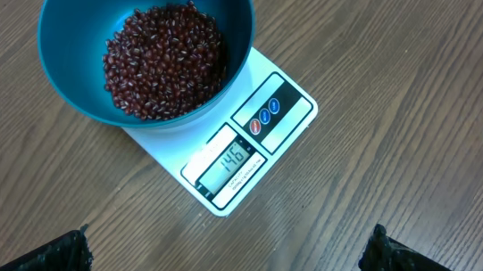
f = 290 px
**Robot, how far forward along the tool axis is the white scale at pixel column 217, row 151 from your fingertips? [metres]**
About 0.180 metres along the axis.

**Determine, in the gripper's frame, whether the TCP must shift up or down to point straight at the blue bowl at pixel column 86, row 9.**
To aim directly at the blue bowl at pixel column 86, row 9, the end effector must shift, in its own frame, up.

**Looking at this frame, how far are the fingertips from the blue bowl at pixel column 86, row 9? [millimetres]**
About 258 millimetres.

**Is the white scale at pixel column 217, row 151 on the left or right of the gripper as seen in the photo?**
Looks like left.

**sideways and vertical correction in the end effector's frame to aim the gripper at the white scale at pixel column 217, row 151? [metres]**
It's 0.014 metres to the left and 0.058 metres down.

